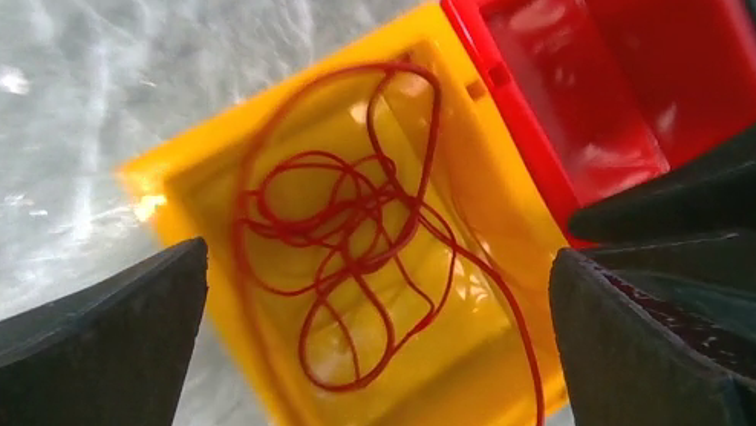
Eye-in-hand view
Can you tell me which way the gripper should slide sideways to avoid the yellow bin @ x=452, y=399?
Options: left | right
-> left
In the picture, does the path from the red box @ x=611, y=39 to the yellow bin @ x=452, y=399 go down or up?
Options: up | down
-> down
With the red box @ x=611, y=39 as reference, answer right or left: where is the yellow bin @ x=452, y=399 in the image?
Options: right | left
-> left
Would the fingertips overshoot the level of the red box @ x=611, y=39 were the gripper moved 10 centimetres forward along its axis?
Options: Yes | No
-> No
